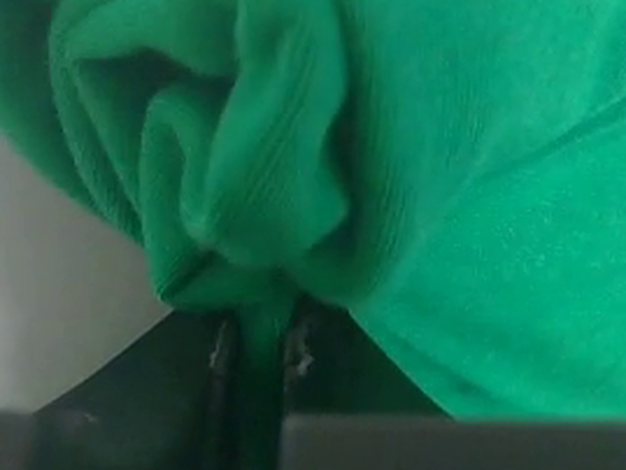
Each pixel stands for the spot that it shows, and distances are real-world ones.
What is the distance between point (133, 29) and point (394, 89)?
0.031 metres

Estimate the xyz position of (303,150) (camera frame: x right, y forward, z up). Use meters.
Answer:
(-0.001, 0.104, 0.010)

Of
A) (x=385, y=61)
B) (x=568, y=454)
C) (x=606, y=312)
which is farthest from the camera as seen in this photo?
(x=606, y=312)

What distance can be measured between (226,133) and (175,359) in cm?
2.6

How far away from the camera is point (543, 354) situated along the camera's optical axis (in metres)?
0.179

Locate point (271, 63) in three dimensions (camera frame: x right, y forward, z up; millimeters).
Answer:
(-5, 101, 19)

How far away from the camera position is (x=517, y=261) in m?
0.165

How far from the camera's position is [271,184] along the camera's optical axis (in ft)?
0.344

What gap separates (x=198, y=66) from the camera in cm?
10.4

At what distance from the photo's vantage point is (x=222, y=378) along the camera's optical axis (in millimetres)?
89

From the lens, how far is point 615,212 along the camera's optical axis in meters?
0.175

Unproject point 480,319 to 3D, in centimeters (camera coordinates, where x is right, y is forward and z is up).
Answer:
(3.0, 16.6, -1.5)

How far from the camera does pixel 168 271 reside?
11.1 cm

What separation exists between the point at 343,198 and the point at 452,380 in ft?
0.225

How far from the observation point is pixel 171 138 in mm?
107

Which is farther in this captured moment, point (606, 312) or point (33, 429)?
point (606, 312)

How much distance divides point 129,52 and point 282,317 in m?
0.036

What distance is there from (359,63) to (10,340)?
8.1 cm

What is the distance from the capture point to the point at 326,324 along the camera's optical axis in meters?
0.103

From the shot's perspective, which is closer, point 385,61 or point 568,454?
point 568,454

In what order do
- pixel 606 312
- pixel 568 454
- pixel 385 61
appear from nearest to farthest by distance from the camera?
pixel 568 454 → pixel 385 61 → pixel 606 312
